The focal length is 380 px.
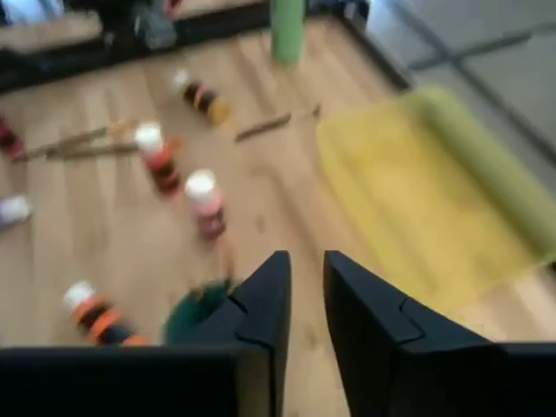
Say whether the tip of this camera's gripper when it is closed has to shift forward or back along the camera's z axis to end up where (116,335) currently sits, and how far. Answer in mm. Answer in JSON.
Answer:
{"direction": "forward", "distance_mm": 242}

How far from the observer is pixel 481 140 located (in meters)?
0.46

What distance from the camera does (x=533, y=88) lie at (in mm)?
1803

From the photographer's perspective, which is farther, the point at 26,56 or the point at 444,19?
the point at 444,19

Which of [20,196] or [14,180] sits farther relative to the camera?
[14,180]

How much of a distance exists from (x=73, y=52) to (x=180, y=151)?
0.28m

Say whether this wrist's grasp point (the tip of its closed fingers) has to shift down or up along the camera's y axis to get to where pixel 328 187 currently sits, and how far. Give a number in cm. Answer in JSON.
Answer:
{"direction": "up", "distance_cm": 4.5}

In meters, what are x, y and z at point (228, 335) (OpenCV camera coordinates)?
(-0.008, 0.021, 0.062)

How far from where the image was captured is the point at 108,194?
475mm

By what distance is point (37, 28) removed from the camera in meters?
0.66

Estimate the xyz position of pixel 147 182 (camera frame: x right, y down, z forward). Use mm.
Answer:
(-168, -34, 485)

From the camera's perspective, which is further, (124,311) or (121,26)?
(121,26)

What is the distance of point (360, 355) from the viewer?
2.88 inches

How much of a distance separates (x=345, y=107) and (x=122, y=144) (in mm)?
324

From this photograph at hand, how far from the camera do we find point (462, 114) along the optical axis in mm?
469

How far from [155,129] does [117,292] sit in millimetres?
181

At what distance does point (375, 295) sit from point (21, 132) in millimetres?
610

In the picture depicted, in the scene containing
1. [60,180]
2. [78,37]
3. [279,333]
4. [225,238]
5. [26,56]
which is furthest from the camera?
[78,37]

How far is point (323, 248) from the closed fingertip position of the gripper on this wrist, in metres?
0.33

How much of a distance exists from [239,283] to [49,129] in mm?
367

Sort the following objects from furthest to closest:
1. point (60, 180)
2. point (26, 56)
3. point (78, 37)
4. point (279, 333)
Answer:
point (78, 37) → point (26, 56) → point (60, 180) → point (279, 333)

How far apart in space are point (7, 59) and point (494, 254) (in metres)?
0.70

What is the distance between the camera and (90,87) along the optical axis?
0.58 meters

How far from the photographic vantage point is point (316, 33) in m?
0.66

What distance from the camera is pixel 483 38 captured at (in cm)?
202.0

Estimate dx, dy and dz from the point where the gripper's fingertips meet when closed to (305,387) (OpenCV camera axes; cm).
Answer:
(1.5, 15.2, 24.7)

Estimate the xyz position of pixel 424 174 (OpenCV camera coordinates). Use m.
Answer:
(0.192, -0.045, 0.493)
